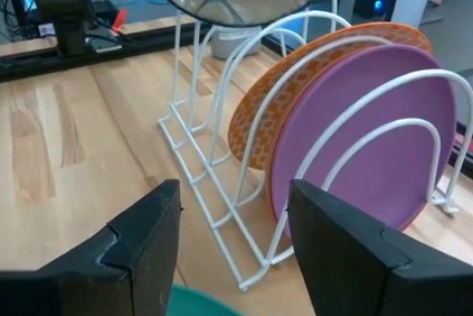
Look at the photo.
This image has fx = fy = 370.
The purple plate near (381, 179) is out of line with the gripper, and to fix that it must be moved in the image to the left.
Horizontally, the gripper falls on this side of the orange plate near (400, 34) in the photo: left
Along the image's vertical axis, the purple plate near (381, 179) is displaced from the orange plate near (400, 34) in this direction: down.
